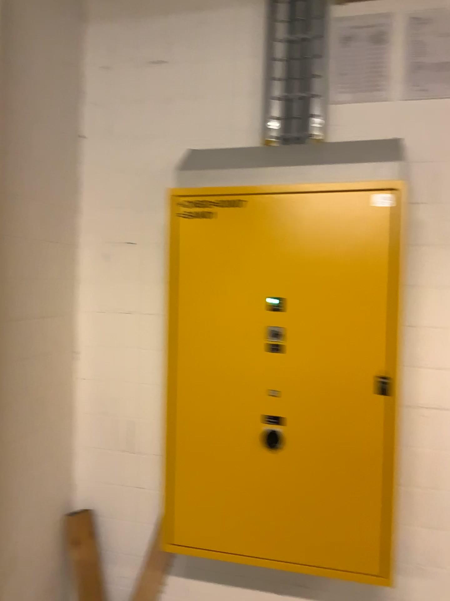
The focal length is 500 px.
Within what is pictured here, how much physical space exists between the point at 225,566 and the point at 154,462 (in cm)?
50

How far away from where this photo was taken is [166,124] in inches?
83.5

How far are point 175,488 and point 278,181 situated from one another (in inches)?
45.4

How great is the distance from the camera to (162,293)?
2.14 meters

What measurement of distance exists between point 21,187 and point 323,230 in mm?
1030

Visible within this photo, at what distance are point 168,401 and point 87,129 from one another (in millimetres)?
1219

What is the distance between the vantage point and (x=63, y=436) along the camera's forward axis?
6.60 ft

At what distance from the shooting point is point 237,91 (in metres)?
2.04

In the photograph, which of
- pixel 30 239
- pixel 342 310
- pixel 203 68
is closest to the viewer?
pixel 342 310

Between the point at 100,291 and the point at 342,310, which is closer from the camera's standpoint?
the point at 342,310

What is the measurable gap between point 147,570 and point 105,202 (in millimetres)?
1622

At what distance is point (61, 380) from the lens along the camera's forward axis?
1985 millimetres

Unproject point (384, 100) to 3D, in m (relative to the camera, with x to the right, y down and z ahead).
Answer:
(0.60, -0.72, 1.87)

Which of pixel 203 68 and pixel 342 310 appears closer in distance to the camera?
pixel 342 310

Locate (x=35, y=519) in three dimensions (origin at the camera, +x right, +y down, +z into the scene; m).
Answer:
(-0.70, 0.83, 1.84)

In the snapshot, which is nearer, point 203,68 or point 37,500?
point 37,500

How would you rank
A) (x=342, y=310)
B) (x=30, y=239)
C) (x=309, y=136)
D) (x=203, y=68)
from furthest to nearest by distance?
(x=203, y=68), (x=309, y=136), (x=30, y=239), (x=342, y=310)

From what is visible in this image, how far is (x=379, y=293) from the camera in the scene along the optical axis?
1.59 metres

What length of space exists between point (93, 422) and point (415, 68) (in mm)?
1936

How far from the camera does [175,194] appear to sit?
1.87 metres

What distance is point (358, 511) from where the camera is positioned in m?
1.62

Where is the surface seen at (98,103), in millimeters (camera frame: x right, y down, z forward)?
(-552, -836, 2191)

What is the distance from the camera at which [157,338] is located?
2.15m
